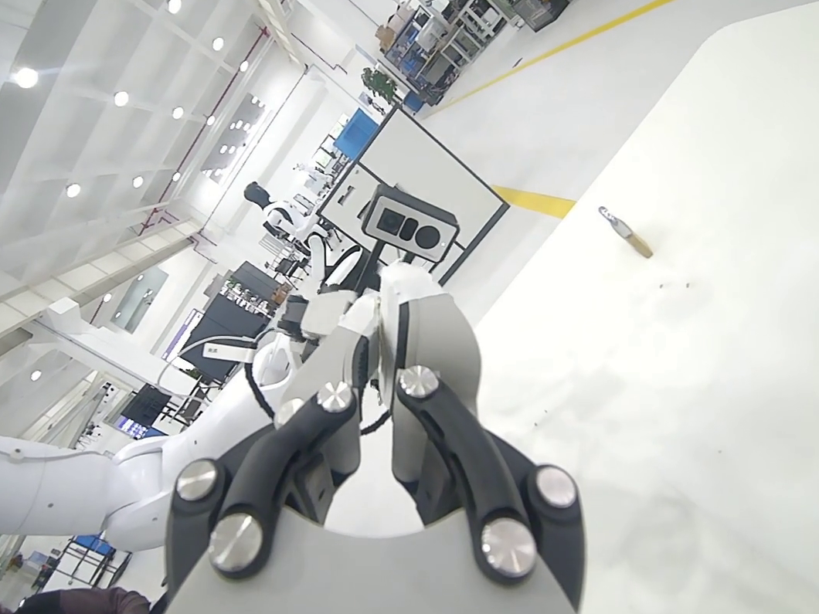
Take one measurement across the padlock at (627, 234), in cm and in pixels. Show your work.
Actual span ≈ 6.9 cm
Endpoints: (600, 207), (650, 257)
Span in pixels = √((650 - 600)² + (257 - 207)²) = 71 px
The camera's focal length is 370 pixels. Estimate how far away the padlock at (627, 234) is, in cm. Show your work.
Depth = focal length · actual span / span in pixels = 370 · 6.9 / 71 = 36.0 cm
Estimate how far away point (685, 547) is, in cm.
21.0
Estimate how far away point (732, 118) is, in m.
0.354
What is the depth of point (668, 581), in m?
0.207
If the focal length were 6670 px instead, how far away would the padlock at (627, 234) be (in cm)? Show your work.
Depth = focal length · actual span / span in pixels = 6670 · 6.9 / 71 = 648.2 cm
